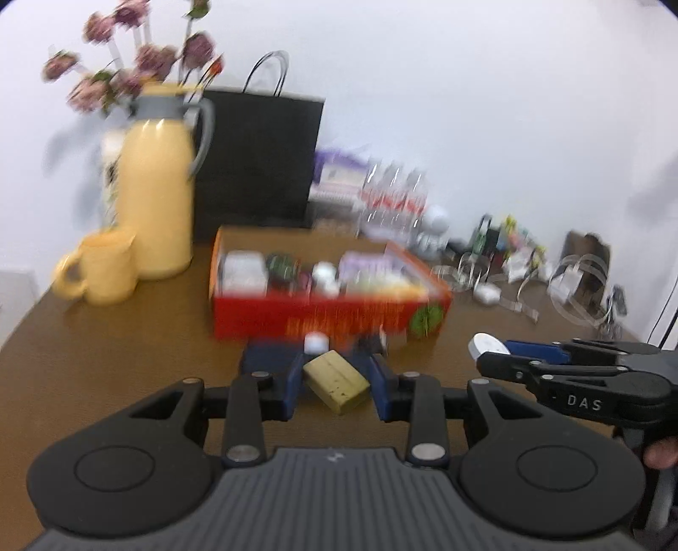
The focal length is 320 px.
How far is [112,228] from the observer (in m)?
0.48

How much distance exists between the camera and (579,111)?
2.542 ft

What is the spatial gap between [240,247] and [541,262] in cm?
88.7

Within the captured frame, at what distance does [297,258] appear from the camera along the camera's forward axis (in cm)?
57.3

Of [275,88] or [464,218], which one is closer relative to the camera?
[275,88]

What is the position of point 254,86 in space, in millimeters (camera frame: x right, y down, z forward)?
(-182, -433, 582)

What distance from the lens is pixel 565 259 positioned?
1041mm

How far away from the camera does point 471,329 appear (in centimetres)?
49.4

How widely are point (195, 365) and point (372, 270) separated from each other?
325 millimetres

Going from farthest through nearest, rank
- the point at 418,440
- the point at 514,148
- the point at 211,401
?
the point at 514,148, the point at 211,401, the point at 418,440

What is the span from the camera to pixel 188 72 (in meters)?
0.41

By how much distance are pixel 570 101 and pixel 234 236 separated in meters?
1.17

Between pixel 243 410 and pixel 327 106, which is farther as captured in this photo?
pixel 327 106

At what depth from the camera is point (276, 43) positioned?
0.54 meters

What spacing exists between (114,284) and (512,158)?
1035 millimetres

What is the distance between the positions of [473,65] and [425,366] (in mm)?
793

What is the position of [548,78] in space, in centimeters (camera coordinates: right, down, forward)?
(69.7, -67.4, 69.8)

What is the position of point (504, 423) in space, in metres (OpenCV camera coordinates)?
(0.041, 0.034, 0.064)

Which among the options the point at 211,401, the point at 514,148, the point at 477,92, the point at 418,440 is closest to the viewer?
the point at 418,440

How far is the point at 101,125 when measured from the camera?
0.52 metres

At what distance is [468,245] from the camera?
36.09 inches

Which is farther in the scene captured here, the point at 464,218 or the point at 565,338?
the point at 464,218

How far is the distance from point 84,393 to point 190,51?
52.2 cm
